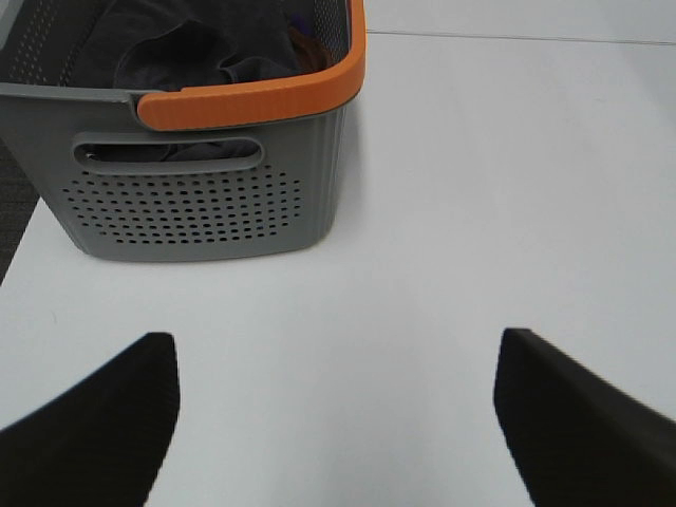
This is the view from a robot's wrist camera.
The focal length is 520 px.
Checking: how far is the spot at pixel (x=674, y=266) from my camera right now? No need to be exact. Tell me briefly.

Along the camera's viewing axis, the spot at pixel (x=674, y=266) is 49 cm out.

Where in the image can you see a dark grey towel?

(x=200, y=48)

